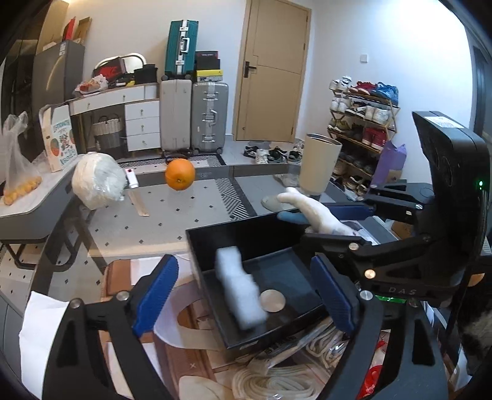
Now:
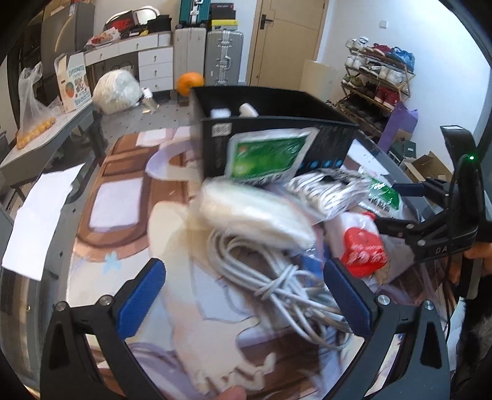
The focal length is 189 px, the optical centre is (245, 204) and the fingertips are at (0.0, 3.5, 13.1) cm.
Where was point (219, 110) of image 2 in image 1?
[226, 250]
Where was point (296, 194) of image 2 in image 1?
[319, 359]
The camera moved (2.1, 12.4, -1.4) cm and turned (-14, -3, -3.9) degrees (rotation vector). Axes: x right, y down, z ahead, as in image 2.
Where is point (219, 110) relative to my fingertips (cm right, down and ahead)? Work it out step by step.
Match in image 1: (226, 250)
Lens distortion: too large to triangulate
Depth by eye ≈ 22.5 cm
Right of the camera ≈ -3.4 cm
Down from the camera ≈ -12.4 cm
From the fingertips = (right, down, depth) - fingertips = (-3.4, -12.4, 22.5) - (0.0, 3.5, 13.1) = (-3.4, -15.9, 9.4) cm
Between the fingers? no
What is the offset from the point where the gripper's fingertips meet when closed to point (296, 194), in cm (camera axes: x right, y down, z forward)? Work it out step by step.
Match in image 1: (319, 359)
Lens distortion: too large to triangulate
Depth by eye ≈ 16.3 cm
Right of the camera ≈ 4.6 cm
Down from the camera ≈ -0.9 cm
From the fingertips = (right, down, depth) - fingertips = (4.6, -0.9, 16.3) - (0.0, 3.5, 13.1) = (4.6, -4.4, 3.2) cm
Between the fingers? no
